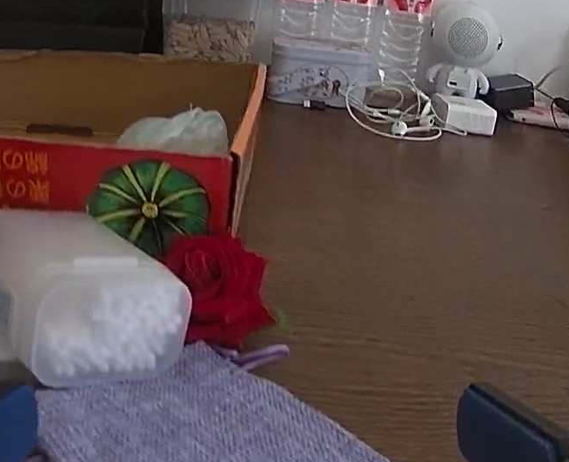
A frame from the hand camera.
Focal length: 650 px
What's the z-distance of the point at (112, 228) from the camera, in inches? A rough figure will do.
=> 12 in
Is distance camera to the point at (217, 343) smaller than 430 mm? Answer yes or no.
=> yes
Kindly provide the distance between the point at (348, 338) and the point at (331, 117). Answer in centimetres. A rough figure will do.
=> 39 cm
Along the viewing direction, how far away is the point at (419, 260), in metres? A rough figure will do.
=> 0.38 m
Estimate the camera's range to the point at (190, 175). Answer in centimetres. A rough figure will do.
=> 29 cm
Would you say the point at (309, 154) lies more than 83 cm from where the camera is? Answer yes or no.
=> no
